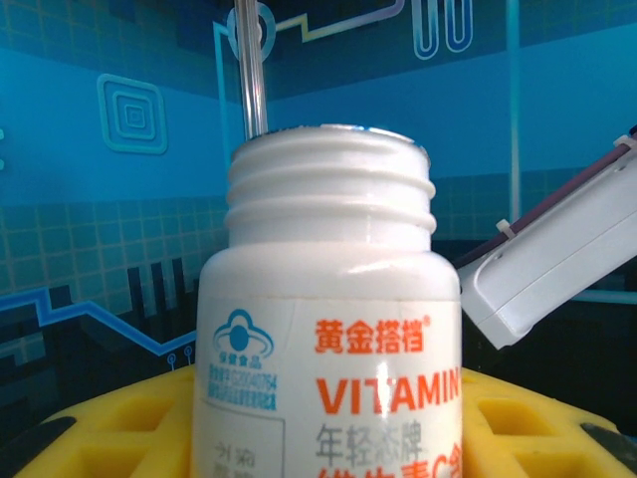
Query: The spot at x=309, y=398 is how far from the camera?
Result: 5.1 cm.
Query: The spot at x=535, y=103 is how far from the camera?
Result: 59.6 cm.
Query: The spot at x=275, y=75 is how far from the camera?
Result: 82.0 cm.
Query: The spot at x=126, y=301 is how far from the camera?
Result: 60.4 cm.
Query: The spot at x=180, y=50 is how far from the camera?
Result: 69.9 cm.
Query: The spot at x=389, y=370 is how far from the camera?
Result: 5.2 cm.
